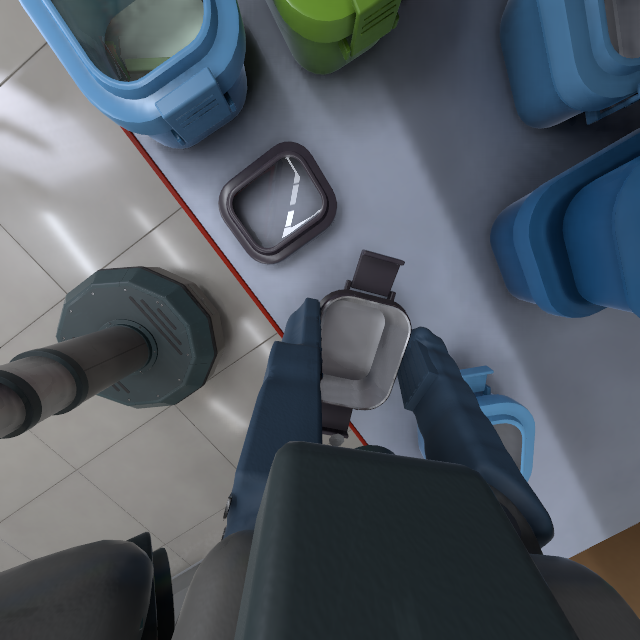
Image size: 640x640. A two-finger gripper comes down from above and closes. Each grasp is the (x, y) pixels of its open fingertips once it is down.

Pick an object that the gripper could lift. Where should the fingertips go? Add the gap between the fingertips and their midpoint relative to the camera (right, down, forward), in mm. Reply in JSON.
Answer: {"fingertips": [[232, 242], [328, 173]], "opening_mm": 90, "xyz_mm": [-31, -85, 173]}

